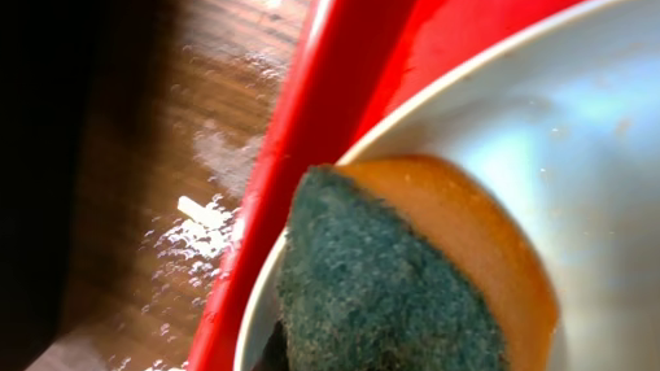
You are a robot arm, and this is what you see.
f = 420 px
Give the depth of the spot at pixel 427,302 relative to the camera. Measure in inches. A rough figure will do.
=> 3 in
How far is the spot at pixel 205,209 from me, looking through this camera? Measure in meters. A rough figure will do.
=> 0.11 m
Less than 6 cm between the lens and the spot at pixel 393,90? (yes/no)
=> No
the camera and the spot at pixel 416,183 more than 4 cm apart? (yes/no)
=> Yes
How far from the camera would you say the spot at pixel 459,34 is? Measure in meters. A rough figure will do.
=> 0.08 m
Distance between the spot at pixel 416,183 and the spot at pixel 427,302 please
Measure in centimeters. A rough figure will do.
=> 2 cm
